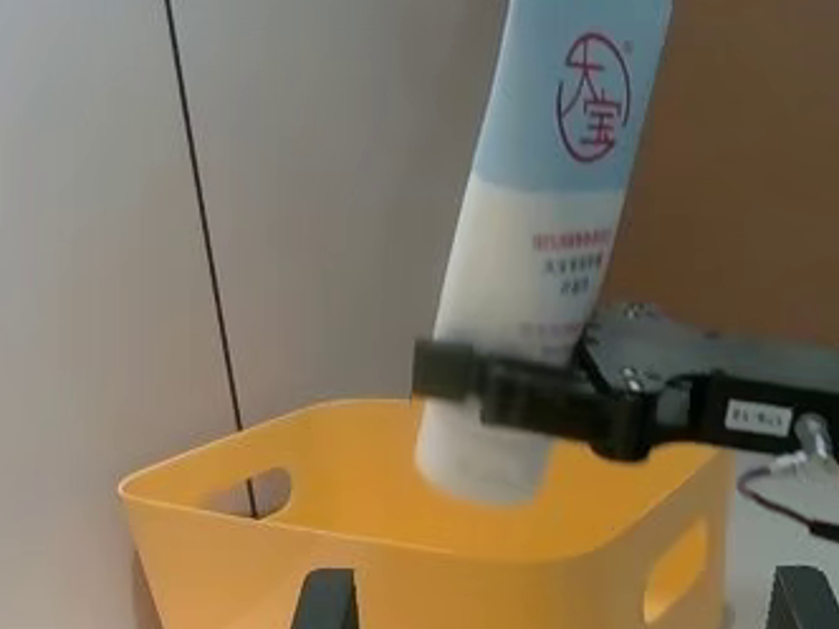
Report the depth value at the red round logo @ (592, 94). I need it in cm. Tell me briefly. 29 centimetres.
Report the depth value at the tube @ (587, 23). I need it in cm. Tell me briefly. 28 centimetres.
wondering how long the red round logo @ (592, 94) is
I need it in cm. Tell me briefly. I'd put the red round logo @ (592, 94) at 4 centimetres.
